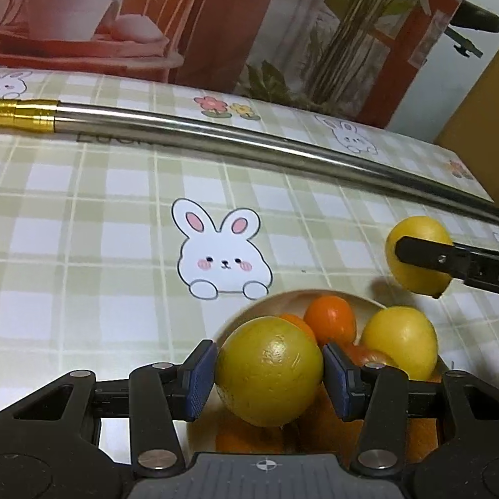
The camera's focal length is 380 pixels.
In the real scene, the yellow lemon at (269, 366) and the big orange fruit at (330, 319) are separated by 4.0 in, point to point.
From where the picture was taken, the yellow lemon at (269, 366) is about 5.1 in away.
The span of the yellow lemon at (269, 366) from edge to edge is 1.6 in.
